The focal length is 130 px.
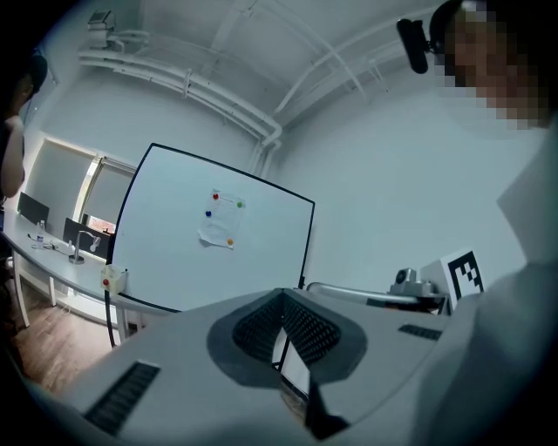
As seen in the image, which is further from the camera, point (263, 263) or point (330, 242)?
point (330, 242)

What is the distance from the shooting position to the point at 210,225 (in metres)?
0.67

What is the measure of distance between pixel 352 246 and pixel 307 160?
1150 mm

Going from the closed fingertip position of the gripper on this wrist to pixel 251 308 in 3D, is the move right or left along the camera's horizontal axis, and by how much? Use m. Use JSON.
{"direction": "left", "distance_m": 0.026}

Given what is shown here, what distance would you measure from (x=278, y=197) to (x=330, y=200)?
0.52 m

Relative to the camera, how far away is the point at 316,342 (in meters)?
0.06

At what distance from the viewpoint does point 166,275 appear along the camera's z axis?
1.750 feet

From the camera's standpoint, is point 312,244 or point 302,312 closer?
point 302,312

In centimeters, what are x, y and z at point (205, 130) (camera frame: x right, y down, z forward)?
(-93.3, -117.6, 131.6)

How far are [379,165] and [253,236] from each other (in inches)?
42.43

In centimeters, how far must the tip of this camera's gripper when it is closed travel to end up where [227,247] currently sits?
66.4

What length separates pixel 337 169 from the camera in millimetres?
1136

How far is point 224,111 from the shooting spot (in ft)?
4.29

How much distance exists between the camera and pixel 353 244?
85.6cm

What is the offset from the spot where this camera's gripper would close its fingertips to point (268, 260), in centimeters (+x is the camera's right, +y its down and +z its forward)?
(-8.0, 17.4, 68.8)

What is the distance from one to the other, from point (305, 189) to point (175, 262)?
1.30 metres

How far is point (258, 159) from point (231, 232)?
4.471 feet

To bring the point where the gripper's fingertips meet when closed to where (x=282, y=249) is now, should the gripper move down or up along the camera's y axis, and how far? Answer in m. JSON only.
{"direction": "down", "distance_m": 0.117}

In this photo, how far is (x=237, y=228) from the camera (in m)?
0.73

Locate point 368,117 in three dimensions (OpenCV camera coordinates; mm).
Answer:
(900, -1086, 965)

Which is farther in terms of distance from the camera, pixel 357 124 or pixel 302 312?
pixel 357 124

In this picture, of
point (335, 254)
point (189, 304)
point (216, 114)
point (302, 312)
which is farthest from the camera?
point (216, 114)

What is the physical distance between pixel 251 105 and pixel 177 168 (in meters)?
1.30

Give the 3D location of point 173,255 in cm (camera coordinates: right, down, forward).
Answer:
(-54.7, 16.7, 56.4)

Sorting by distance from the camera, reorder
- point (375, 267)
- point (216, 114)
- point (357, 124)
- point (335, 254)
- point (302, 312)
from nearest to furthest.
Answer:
point (302, 312) → point (375, 267) → point (335, 254) → point (357, 124) → point (216, 114)

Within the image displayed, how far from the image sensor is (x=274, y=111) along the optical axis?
5.226 ft

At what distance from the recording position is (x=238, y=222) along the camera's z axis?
73.8 cm
